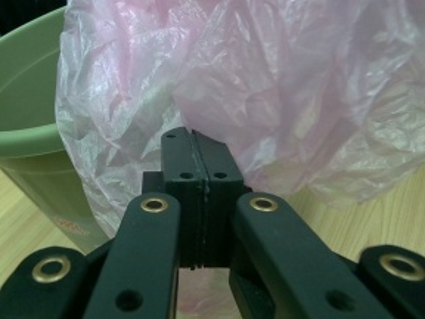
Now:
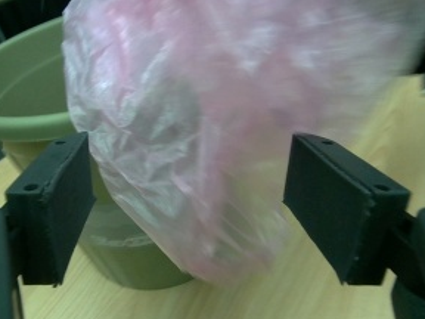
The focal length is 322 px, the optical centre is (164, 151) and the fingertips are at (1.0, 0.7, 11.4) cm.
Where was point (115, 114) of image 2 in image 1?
[106, 124]
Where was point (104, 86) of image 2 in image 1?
[98, 90]
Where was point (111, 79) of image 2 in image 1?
[108, 82]
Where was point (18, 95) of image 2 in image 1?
[8, 102]
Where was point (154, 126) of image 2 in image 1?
[149, 141]
